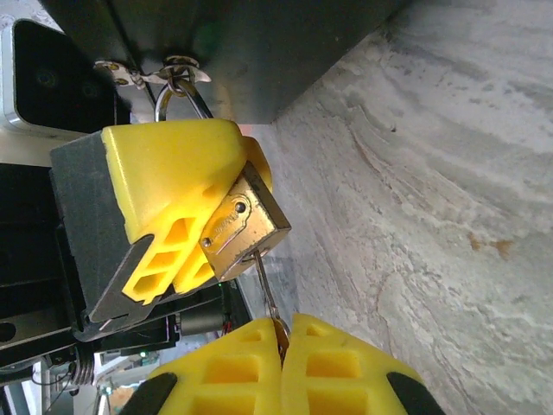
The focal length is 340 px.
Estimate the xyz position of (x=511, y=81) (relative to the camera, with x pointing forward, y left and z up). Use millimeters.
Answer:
(72, -50, 27)

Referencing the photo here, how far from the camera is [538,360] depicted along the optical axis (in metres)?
0.069

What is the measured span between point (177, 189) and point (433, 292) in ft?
0.256

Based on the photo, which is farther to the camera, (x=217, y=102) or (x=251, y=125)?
(x=251, y=125)

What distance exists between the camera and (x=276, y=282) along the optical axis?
0.803 ft

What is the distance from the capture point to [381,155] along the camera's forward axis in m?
0.118

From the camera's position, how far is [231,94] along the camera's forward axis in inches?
6.06

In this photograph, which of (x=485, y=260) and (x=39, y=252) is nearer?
(x=485, y=260)

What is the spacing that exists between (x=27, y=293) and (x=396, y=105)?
140 mm

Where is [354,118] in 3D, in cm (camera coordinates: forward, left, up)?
(13.3, -3.0, 3.5)

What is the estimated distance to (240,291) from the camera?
1.243 feet

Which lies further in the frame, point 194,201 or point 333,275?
point 333,275

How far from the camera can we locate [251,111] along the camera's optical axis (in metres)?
0.191

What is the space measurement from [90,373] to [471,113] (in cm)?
18.4

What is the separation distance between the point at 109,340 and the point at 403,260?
1.102 feet

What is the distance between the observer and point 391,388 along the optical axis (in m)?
0.058

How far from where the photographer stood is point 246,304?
35.4 centimetres

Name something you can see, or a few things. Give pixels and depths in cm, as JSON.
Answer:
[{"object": "padlock", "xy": [247, 227], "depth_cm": 9.7}]
